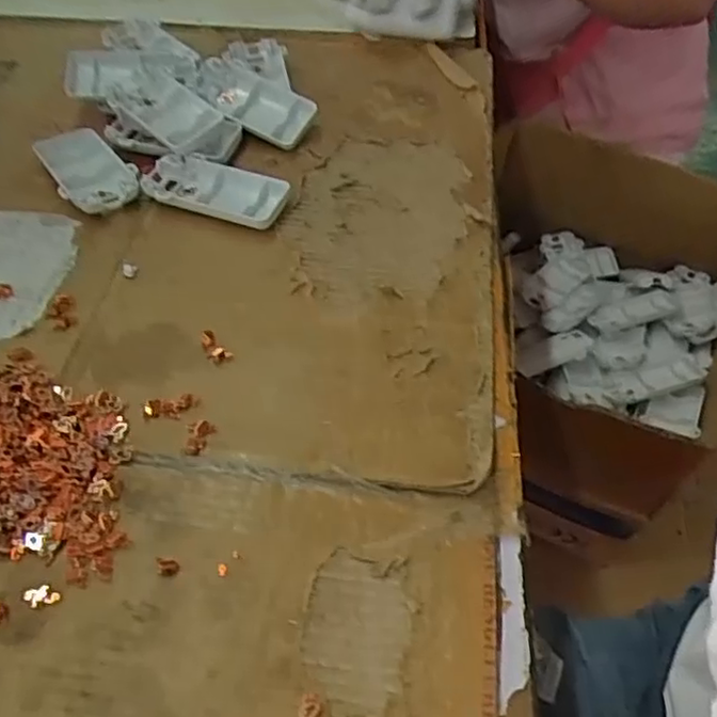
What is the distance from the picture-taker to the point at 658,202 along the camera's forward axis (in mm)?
851

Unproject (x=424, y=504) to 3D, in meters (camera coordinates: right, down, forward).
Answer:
(0.032, 0.071, 0.348)

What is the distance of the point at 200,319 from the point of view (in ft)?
1.378

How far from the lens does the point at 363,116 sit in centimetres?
56.0

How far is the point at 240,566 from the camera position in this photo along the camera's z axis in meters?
0.323

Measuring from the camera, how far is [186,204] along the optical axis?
0.472 metres

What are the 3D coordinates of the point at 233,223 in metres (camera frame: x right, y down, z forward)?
(-0.083, -0.089, 0.470)

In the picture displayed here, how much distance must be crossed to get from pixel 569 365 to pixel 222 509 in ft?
1.596

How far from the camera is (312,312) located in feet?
1.396

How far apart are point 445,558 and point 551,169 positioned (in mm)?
586

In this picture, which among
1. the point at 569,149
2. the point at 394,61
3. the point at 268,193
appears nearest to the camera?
the point at 268,193

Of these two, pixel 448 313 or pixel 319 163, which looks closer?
pixel 448 313

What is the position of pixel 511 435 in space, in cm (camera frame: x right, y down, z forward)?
(8.1, 4.1, 37.8)

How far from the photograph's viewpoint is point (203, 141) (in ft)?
1.635

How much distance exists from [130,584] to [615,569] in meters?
0.599

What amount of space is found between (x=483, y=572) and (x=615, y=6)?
55.2 cm

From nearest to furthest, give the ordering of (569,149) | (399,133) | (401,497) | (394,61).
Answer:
(401,497), (399,133), (394,61), (569,149)

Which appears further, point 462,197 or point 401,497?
point 462,197

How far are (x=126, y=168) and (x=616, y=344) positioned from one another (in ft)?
1.672

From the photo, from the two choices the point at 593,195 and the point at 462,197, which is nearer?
the point at 462,197

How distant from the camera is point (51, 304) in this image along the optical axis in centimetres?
42.2

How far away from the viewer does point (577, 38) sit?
0.801 meters

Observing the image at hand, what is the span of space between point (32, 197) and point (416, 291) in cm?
27.9
